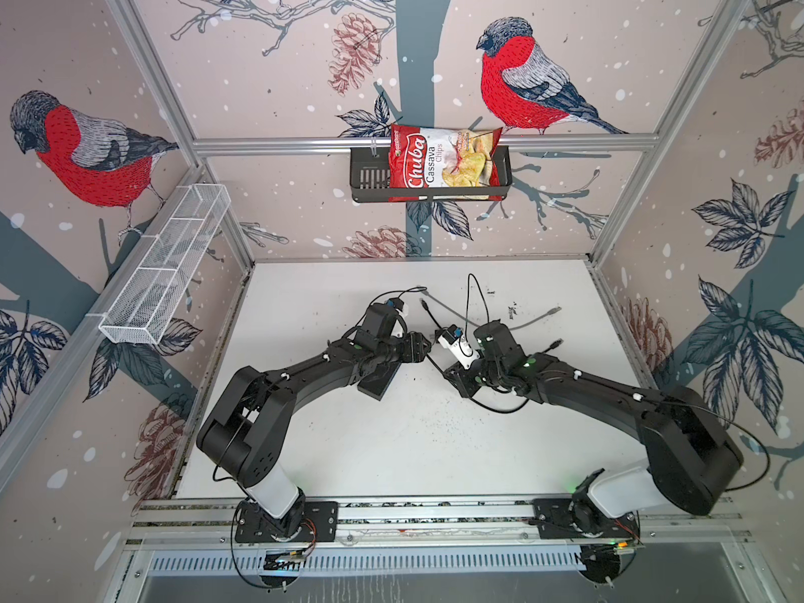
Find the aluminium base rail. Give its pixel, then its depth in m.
(490, 521), 0.754 m
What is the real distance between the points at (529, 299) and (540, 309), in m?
0.04
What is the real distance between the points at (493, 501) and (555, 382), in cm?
35.9
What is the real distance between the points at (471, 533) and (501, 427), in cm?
23.6
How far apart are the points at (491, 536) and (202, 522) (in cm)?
59.4
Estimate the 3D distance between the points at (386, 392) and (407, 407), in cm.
6.8
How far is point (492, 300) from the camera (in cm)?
114.6
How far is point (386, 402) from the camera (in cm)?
92.1
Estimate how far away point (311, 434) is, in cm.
87.0
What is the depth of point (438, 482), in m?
0.81
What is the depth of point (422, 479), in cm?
80.7
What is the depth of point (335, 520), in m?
0.74
